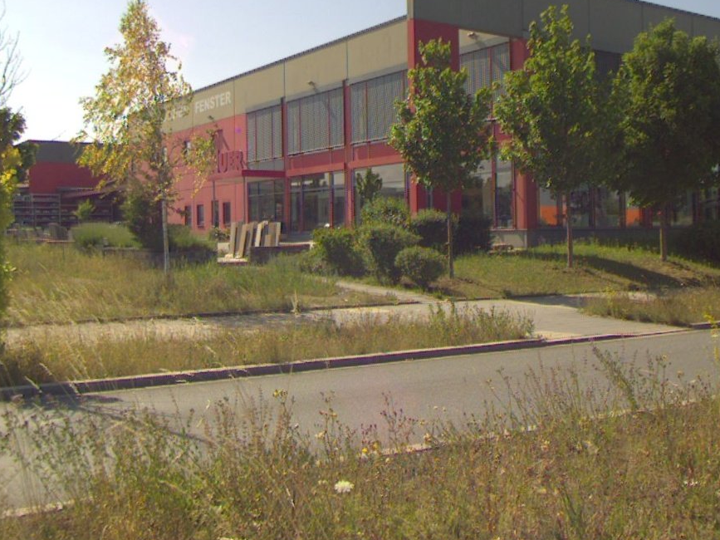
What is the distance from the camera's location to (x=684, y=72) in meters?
27.0

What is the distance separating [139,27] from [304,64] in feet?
103

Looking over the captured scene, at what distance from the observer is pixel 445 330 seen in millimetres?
11967

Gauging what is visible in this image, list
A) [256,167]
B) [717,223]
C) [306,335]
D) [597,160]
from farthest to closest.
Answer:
[256,167], [717,223], [597,160], [306,335]

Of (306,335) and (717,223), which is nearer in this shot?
(306,335)

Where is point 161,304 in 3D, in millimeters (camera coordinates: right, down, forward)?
(-3984, 666, 16185)

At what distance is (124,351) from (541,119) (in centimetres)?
1820

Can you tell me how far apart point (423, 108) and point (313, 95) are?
26845 mm

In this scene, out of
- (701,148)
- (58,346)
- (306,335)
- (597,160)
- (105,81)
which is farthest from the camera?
(701,148)

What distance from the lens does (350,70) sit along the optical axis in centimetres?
4460

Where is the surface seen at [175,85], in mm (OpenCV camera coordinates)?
(-4275, -4095, 18430)

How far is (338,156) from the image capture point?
45877 mm

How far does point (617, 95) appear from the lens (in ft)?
81.0

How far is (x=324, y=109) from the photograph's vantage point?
4684 cm

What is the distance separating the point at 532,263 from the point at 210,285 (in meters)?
11.4

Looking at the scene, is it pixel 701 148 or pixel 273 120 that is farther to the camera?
pixel 273 120

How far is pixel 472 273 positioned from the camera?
75.7 feet

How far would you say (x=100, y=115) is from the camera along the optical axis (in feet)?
58.7

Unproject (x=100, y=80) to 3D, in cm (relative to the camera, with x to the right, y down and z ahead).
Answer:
(-576, -403, 1756)

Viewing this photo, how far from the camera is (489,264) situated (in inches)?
975

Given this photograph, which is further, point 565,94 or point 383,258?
point 565,94

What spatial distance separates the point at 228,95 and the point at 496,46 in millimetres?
25042

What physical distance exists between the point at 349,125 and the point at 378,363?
3616 centimetres
